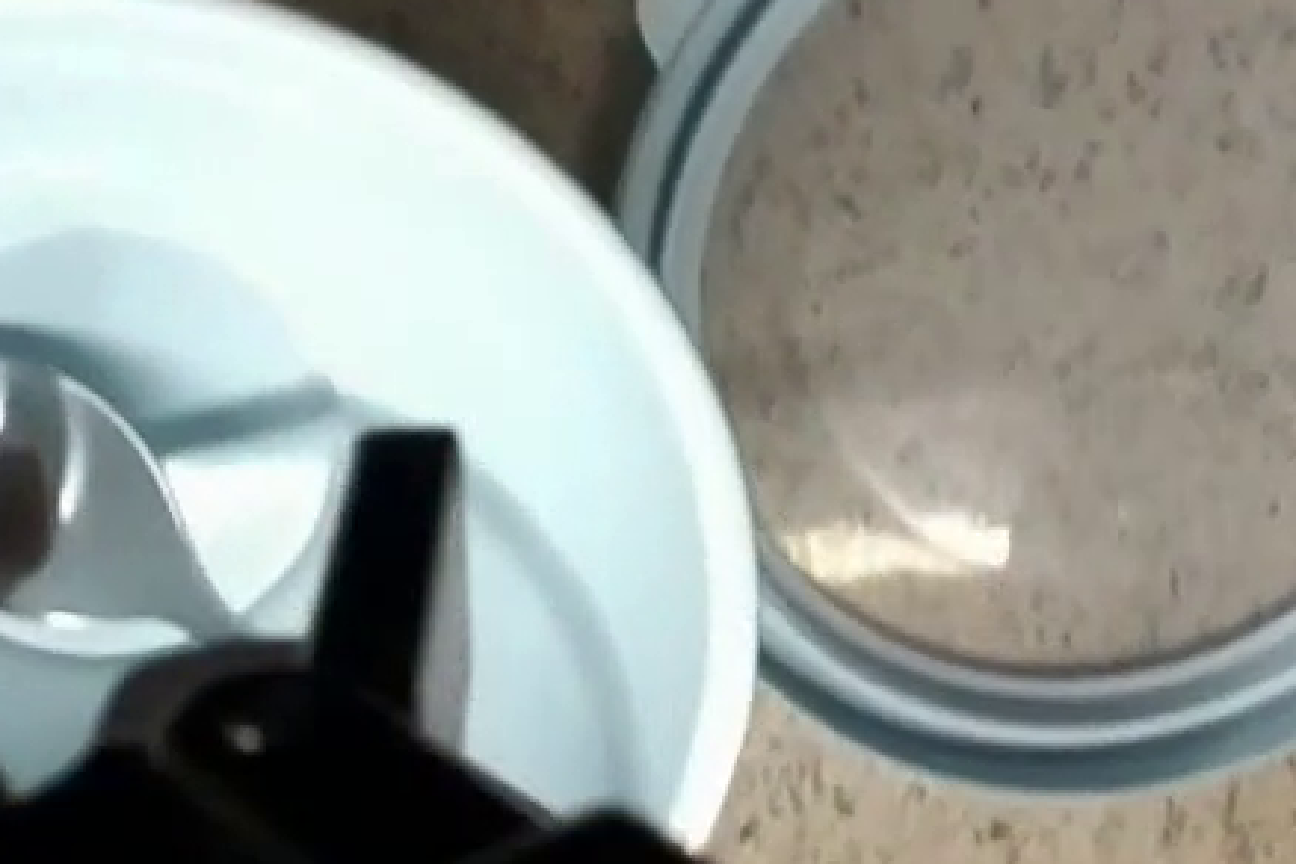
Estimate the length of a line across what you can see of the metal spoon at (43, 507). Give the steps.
True span ≈ 3.8 cm
Opposite edges: (6, 612), (86, 389)
Span in the image = √((86 − 6)² + (612 − 389)²) = 237 px
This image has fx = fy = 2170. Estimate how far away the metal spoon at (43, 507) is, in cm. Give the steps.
Distance from the camera = focal length × true span ÷ span in the image = 2170 × 3.8 ÷ 237 = 34.8 cm
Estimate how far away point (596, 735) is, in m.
0.33
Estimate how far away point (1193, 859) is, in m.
0.43
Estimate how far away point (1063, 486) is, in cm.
39.3
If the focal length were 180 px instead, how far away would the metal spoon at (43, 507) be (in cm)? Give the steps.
Distance from the camera = focal length × true span ÷ span in the image = 180 × 3.8 ÷ 237 = 2.9 cm
